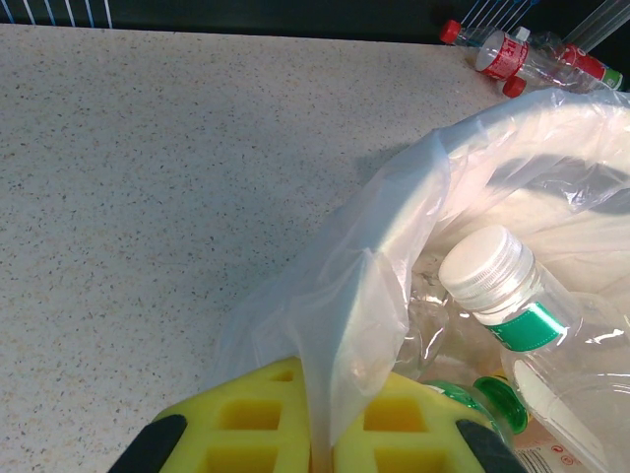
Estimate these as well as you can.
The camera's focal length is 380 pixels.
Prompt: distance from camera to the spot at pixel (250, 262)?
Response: Depth: 387 mm.

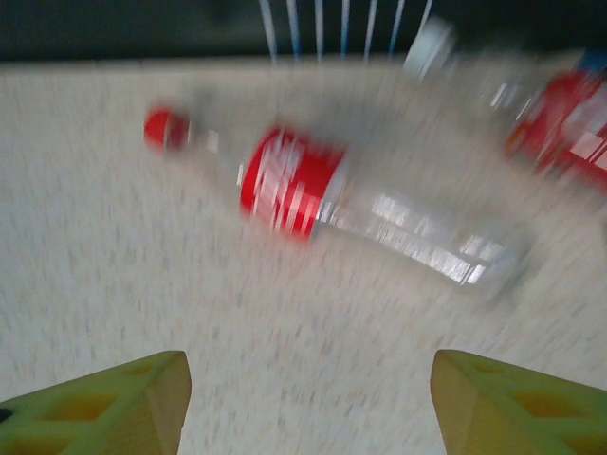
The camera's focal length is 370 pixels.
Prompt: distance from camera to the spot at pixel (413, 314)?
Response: Depth: 235 mm.

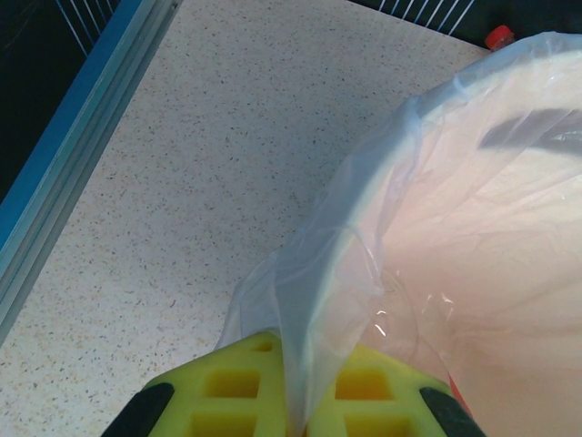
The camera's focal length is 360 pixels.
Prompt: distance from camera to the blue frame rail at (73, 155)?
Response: Depth: 385 mm.

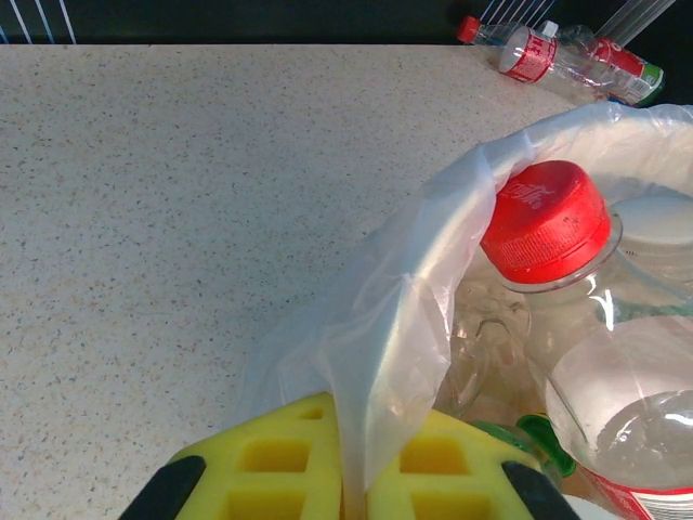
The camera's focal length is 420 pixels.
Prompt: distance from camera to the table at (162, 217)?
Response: Depth: 378 mm.

